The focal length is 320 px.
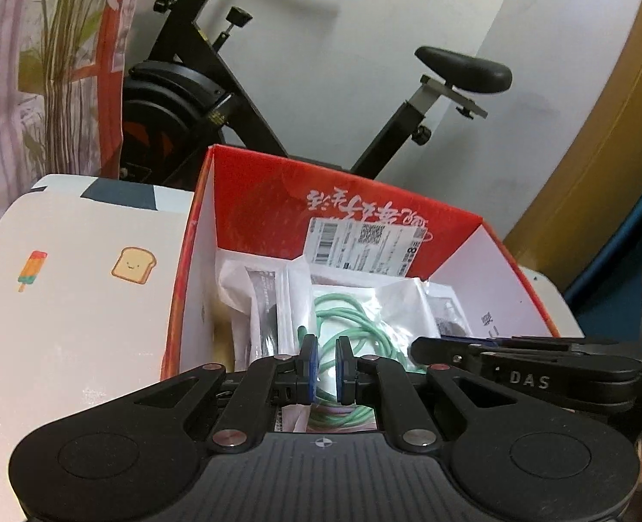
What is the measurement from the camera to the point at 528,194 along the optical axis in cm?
61.7

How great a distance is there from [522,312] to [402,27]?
36.14 inches

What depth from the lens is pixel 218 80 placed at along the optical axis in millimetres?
614

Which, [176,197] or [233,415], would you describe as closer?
[233,415]

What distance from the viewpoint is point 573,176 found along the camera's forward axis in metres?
0.493

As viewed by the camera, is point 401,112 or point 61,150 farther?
point 401,112

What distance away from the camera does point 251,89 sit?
879 mm

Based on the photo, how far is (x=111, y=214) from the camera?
31.4 centimetres

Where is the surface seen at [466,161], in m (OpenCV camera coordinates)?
(0.431, -0.298, 0.860)

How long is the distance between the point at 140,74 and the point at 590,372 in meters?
0.826

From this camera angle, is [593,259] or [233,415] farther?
[593,259]

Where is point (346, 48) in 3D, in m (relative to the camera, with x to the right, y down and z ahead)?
(0.076, -0.643, 0.819)

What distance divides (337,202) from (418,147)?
0.925 metres

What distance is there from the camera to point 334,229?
313 mm

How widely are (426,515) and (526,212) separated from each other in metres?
0.751

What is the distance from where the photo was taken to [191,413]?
0.066 m

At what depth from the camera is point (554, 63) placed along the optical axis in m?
0.526

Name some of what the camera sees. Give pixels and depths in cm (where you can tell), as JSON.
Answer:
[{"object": "open red cardboard box", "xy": [343, 192], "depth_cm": 28.8}, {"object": "black exercise bike", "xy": [192, 92], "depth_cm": 59.8}, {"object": "coiled green cable", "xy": [361, 321]}]
